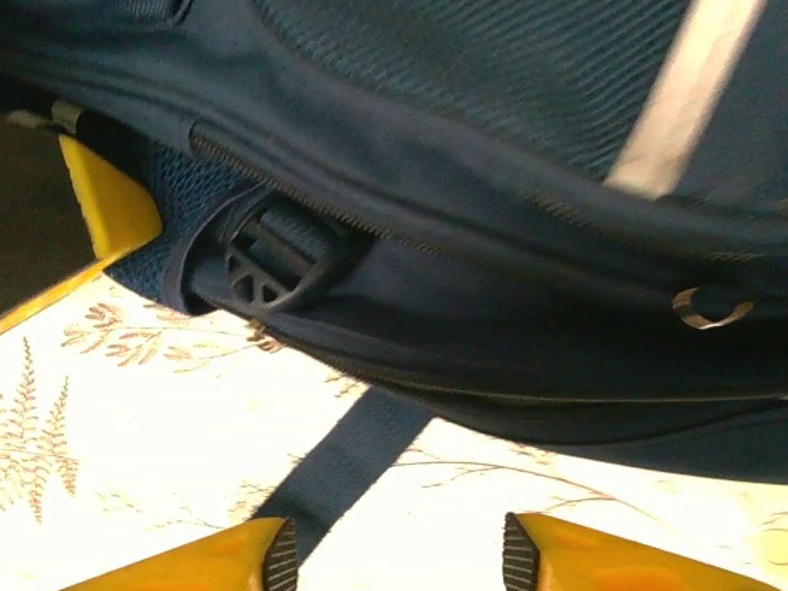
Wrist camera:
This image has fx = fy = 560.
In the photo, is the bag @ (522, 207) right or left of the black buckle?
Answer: right
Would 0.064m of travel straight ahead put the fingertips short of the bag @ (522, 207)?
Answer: no
